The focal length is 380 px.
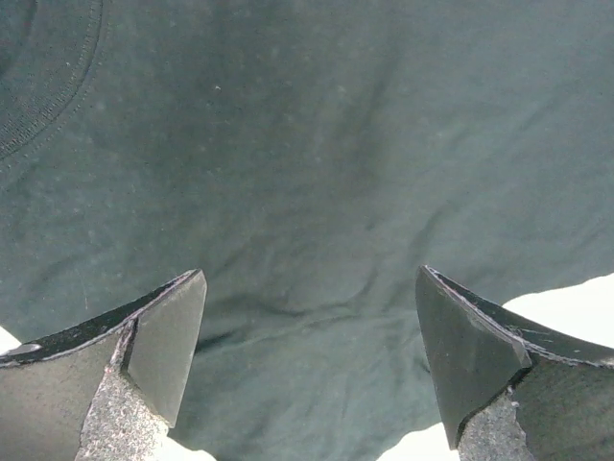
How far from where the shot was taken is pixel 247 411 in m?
0.267

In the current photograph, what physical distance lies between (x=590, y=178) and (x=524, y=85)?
115 mm

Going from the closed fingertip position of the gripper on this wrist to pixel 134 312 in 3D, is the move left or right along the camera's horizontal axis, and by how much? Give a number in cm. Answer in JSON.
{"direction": "left", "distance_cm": 4.6}

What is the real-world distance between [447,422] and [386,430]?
24.9 centimetres

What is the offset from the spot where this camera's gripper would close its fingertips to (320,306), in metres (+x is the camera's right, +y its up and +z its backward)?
(0.008, -0.032, -0.105)

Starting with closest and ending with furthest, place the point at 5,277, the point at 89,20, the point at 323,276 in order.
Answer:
the point at 89,20, the point at 5,277, the point at 323,276

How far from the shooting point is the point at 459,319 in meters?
0.104

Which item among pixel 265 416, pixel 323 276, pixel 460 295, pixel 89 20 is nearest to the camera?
pixel 460 295

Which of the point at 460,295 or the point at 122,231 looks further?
the point at 122,231

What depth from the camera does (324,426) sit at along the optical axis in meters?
0.301

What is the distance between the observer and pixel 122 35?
0.162m

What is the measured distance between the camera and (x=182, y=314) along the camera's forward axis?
124 millimetres

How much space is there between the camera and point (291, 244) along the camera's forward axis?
0.750ft

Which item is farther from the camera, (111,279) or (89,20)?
(111,279)

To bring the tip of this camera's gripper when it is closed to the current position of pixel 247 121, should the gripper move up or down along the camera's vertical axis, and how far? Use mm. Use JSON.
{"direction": "up", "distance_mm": 75}

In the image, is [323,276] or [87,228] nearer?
[87,228]

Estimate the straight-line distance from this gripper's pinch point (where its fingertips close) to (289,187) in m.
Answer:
0.079

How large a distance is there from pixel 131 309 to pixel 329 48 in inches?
6.27

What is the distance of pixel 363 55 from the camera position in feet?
0.661

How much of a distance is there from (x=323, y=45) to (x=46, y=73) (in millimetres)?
127

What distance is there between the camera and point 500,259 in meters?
0.299

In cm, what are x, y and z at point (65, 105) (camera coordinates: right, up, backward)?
(-10.9, 5.6, -16.4)

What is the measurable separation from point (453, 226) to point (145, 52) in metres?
0.217

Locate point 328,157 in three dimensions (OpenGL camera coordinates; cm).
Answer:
(0.9, 4.3, -21.6)

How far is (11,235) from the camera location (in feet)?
0.575

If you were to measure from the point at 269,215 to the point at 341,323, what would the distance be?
0.100 m

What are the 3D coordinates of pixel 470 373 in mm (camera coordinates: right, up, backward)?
(41, -37, -97)
